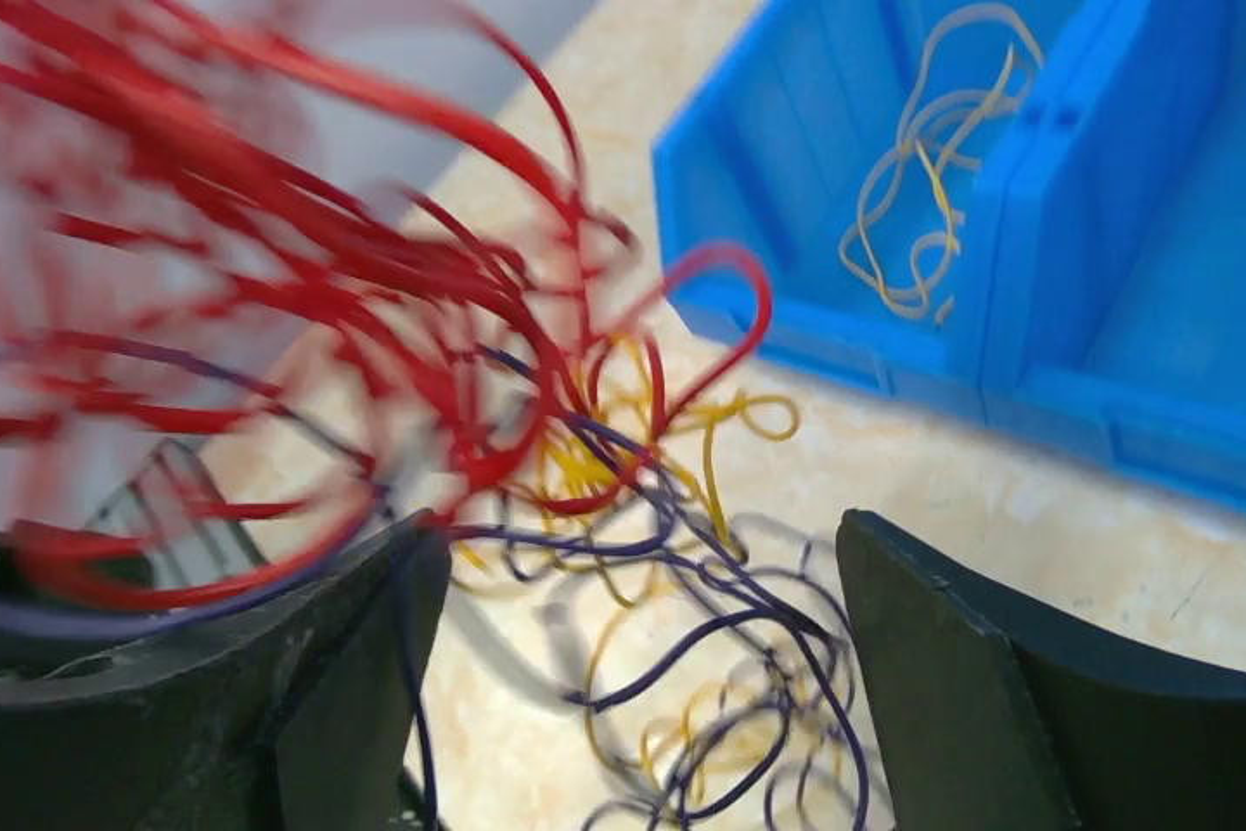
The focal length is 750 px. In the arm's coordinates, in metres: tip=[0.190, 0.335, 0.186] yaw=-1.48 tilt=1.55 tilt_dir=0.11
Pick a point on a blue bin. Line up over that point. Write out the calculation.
Blue bin: pixel (1193, 350)
Spot straight below the gripper: (860, 741)
Offset right in the image ≈ 0.152 m
Offset up in the image ≈ 0.121 m
Image right, in the arm's axes = (cos(yaw), sin(yaw)) = (cos(-1.48), sin(-1.48)) = (0.091, -0.996)
Image up, in the arm's axes = (-sin(yaw), cos(yaw)) = (0.996, 0.091)
Move = offset right × image right + offset up × image up = 0.152 × (0.091, -0.996) + 0.121 × (0.996, 0.091) = (0.134, -0.140) m
Target = tip + move = (0.190, 0.335) + (0.134, -0.140) = (0.324, 0.195) m
Length of the move = √(0.134² + (-0.140)²) = 0.194 m
Already lined up (within 0.02 m)? 0.194 ≥ 0.02, so no
